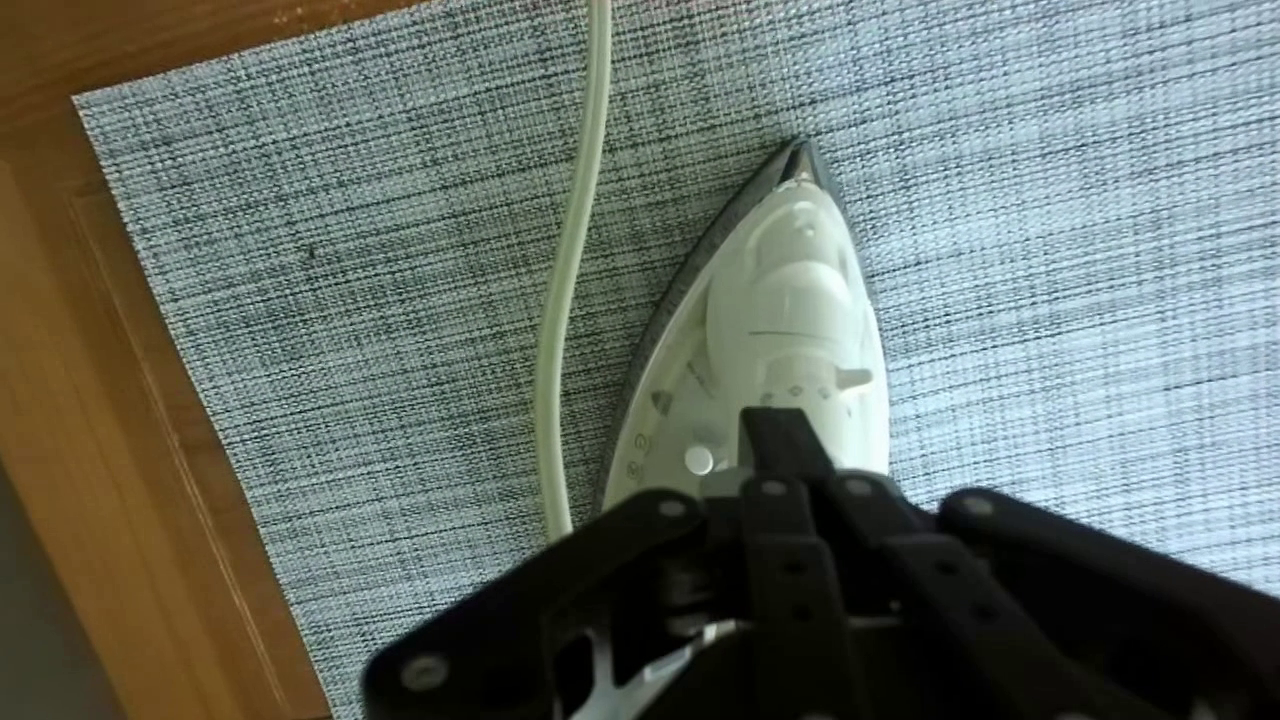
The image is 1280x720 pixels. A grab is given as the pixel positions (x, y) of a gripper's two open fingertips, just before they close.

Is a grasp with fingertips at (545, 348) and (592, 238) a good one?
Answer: No

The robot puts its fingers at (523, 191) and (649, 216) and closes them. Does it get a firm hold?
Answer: Yes

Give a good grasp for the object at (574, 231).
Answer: [[537, 203], [631, 220]]

